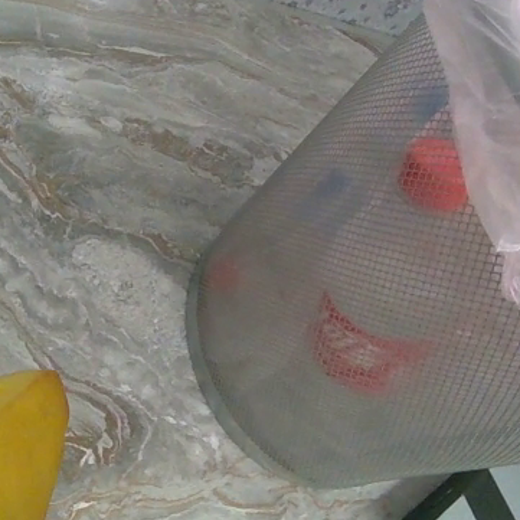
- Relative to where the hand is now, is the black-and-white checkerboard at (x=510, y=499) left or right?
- right
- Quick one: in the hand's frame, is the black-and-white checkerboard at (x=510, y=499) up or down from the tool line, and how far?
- 31.6 cm down
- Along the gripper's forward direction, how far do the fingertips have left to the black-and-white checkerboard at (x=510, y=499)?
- 20.8 cm
